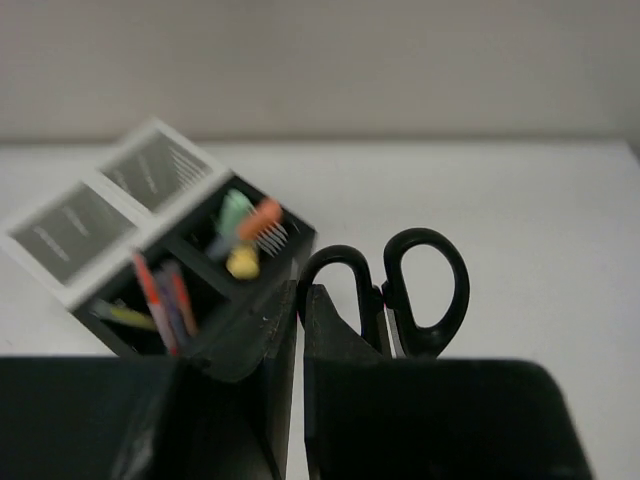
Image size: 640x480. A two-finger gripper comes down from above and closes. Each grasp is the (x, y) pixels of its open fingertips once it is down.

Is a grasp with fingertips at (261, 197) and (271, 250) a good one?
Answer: Yes

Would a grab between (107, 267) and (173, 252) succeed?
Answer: Yes

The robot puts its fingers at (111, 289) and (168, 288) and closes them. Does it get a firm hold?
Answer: No

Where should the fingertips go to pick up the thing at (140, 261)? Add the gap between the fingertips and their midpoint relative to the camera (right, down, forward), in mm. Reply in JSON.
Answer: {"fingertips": [[124, 272], [160, 261]], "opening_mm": 29, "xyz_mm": [-145, 17, 325]}

